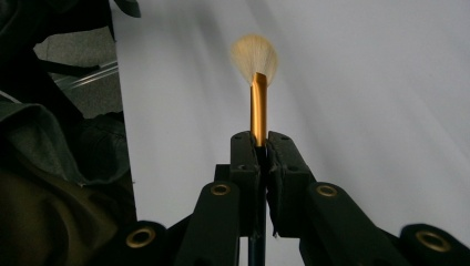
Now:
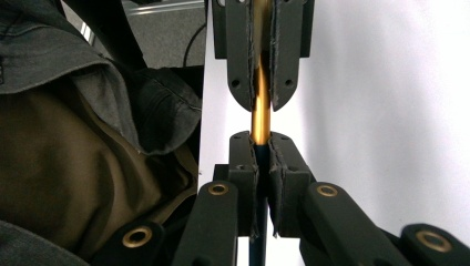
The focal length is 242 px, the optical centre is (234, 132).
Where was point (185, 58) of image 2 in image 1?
hidden
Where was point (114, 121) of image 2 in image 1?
[55, 168]
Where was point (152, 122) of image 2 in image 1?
[94, 162]
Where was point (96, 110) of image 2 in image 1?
[36, 163]
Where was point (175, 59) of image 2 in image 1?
hidden
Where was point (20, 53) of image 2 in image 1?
out of view
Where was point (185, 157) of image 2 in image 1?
hidden
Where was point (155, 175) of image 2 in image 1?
[108, 210]
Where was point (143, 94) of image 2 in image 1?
[82, 141]
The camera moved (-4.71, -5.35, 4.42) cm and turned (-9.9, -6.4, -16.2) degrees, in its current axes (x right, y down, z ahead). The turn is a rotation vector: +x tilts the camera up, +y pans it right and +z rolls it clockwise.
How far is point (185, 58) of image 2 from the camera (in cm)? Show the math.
In image 1: hidden, so can't triangulate
Depth by eye ≈ 95.5 cm
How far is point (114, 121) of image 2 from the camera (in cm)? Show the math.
In image 1: (55, 168)
Lens distortion: small
With the camera's turn undone = (55, 168) rotated by (9.9, 6.4, 16.2) degrees = (96, 81)
Shift in y = 81 - 121 = -40 px
Pixels from centre = 81 - 132 = -51 px
Depth = (focal length × move down - pixels from centre × move ahead) / shift = (242 × (-5.35) - (-51) × 4.42) / (-40) = (-1294.7 - (-225.42)) / (-40) = -1069.28 / (-40) = 26.7 cm
